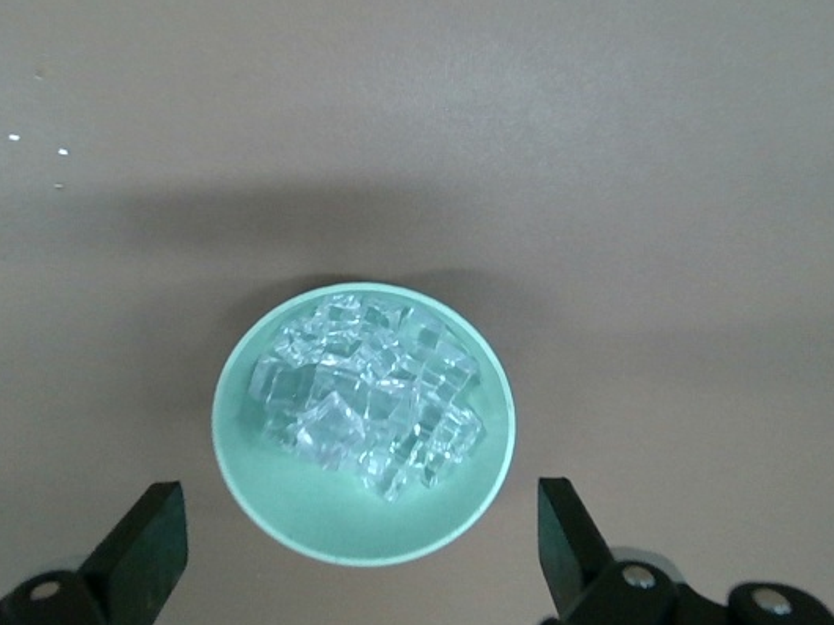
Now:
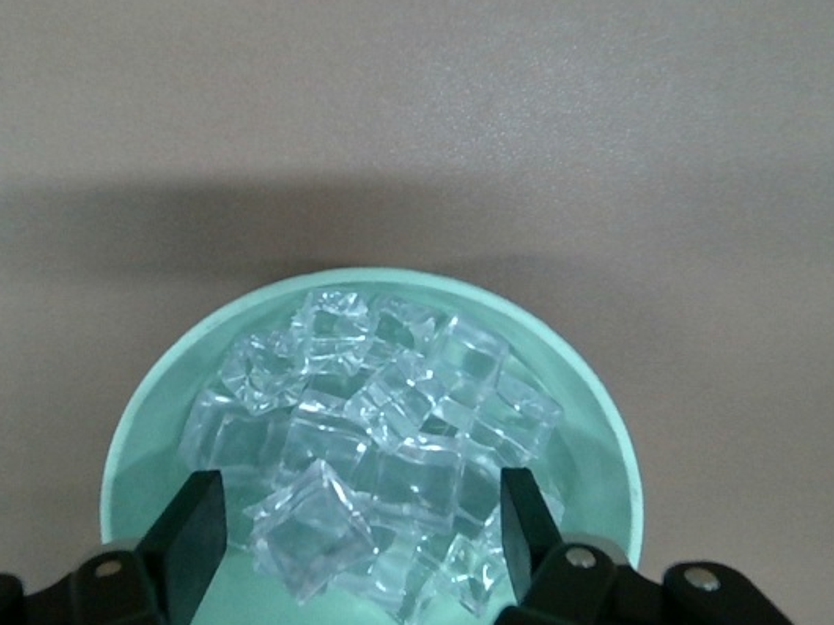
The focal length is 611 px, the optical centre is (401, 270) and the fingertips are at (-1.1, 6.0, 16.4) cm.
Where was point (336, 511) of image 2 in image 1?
[344, 421]
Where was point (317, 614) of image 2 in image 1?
[333, 492]
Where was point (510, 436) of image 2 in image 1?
[447, 380]
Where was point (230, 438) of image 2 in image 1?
[280, 382]
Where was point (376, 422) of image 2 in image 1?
[366, 370]
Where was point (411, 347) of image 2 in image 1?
[386, 326]
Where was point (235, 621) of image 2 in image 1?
[285, 489]
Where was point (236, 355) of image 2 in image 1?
[283, 333]
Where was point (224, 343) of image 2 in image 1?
[275, 327]
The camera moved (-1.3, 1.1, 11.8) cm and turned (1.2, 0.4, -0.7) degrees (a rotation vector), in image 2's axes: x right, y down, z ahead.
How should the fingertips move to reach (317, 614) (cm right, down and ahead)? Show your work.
Same point in image 1: (333, 492)
Lens distortion: small
Corrected for the turn = (333, 492) rotated by (-1.2, -0.4, 0.7) degrees = (325, 506)
Parallax in y = 506 − 614 = -108 px
Pixels from centre = 506 − 270 = 236 px
Depth = (focal length × move down − pixels from centre × move ahead) ÷ parallax = (611 × 1.1 − 236 × 11.8) ÷ (-108) = (672.1 − 2784.8) ÷ (-108) = -2112.7 ÷ (-108) = 19.6 cm
Right of the camera = (x − centre x) × depth ÷ focal length = (317 − 401) × 19.6 ÷ 611 = -2.7 cm
Down from the camera = (y − centre y) × depth ÷ focal length = (614 − 270) × 19.6 ÷ 611 = 11.0 cm
From the fingertips = (right, down, depth) − fingertips = (-2.7, 11.0, 19.6) − (-1.1, 6.0, 16.4) = (-1.6, 5.0, 3.2) cm
If I closed now, would that point be between the fingertips? no
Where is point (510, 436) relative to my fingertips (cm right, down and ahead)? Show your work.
Same point in image 1: (447, 380)
Lens distortion: small
Corrected for the turn = (447, 380) rotated by (-1.2, -0.4, 0.7) degrees = (441, 394)
Parallax in x = 441 − 510 = -69 px
Pixels from centre = 441 − 401 = 40 px
Depth = (focal length × move right − pixels from centre × move ahead) ÷ parallax = (611 × (-1.3) − 40 × 11.8) ÷ (-69) = (-794.3 − 472) ÷ (-69) = -1266.3 ÷ (-69) = 18.4 cm
Right of the camera = (x − centre x) × depth ÷ focal length = (510 − 401) × 18.4 ÷ 611 = 3.3 cm
Down from the camera = (y − centre y) × depth ÷ focal length = (436 − 270) × 18.4 ÷ 611 = 5.0 cm
From the fingertips = (right, down, depth) − fingertips = (3.3, 5.0, 18.4) − (-1.1, 6.0, 16.4) = (4.4, -1.0, 2.0) cm
If I closed now, would that point be between the fingertips? no
